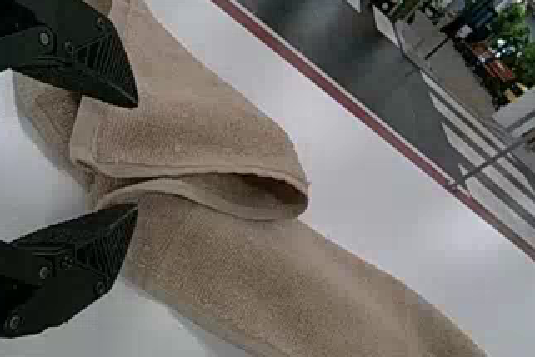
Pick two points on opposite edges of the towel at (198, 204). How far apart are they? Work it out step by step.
True span ≈ 14.6 cm
Opposite edges: (124, 272), (281, 130)
Span in the image = sqrt((281 - 124)^2 + (272 - 130)^2) = 212 px
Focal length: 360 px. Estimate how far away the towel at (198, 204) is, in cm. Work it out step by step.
Distance = focal length * true span / span in the image = 360 * 14.6 / 212 = 24.8 cm
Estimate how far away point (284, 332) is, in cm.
22.4
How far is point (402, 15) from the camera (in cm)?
784.1
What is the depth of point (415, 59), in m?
6.251
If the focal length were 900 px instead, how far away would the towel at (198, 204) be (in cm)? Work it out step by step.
Distance = focal length * true span / span in the image = 900 * 14.6 / 212 = 62.0 cm
